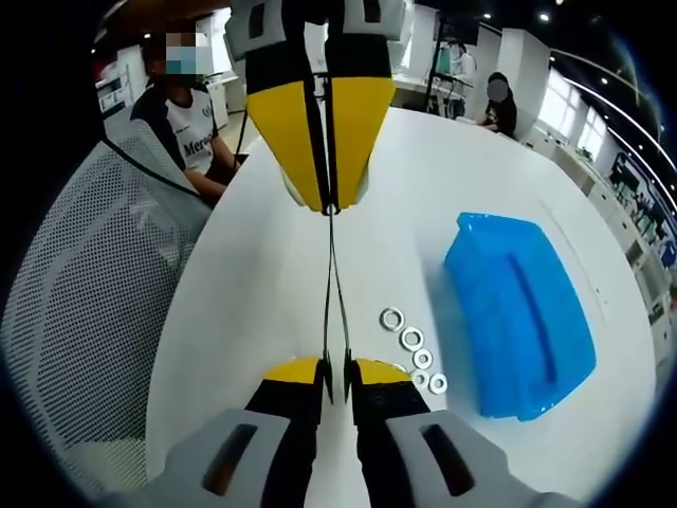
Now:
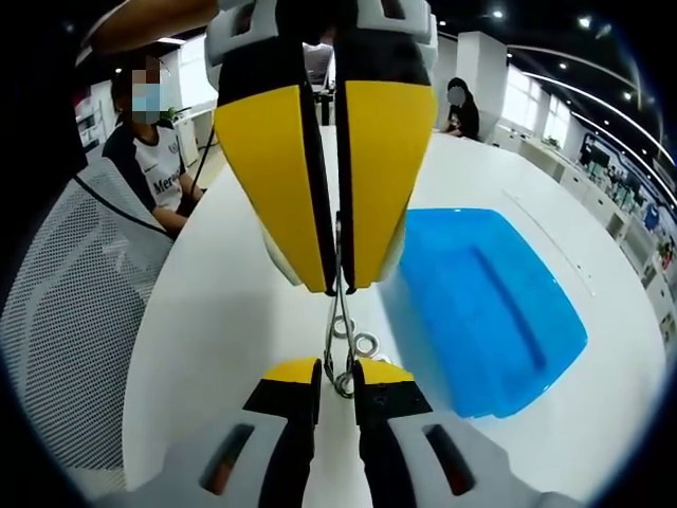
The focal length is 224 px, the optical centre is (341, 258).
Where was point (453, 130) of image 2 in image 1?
[489, 124]
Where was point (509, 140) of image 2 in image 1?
[544, 143]
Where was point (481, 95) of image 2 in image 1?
[521, 93]
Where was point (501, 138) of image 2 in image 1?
[536, 139]
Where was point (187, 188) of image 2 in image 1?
[220, 152]
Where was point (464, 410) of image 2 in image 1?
[491, 410]
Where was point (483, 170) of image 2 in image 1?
[522, 175]
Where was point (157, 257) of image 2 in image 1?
[191, 224]
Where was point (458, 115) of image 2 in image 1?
[496, 110]
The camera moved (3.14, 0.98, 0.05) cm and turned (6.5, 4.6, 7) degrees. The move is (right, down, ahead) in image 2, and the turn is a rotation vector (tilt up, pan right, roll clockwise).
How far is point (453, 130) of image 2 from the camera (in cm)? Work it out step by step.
In image 1: (489, 124)
Lens distortion: too large to triangulate
Estimated depth ≈ 175.5 cm
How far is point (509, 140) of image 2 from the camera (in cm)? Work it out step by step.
In image 1: (544, 143)
Lens distortion: too large to triangulate
Estimated depth ≈ 208.4 cm
